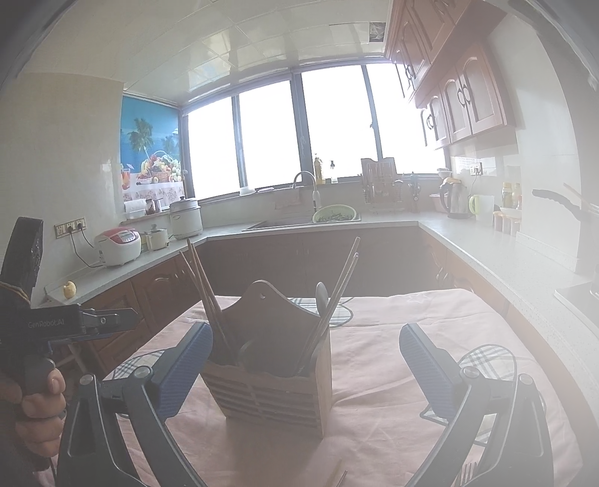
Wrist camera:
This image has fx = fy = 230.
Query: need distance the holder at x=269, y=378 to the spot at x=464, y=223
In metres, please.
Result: 1.27 m.
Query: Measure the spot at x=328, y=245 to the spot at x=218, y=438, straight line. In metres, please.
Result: 1.26 m.
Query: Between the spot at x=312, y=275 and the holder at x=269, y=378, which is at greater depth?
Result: The spot at x=312, y=275.
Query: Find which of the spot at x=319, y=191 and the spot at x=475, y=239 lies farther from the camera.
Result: The spot at x=319, y=191.
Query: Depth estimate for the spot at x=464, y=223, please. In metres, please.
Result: 1.03 m.
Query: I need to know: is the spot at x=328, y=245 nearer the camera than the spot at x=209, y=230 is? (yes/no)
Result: Yes.
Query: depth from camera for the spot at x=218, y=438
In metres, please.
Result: 0.22 m.
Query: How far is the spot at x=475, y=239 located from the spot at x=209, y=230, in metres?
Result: 1.93 m.
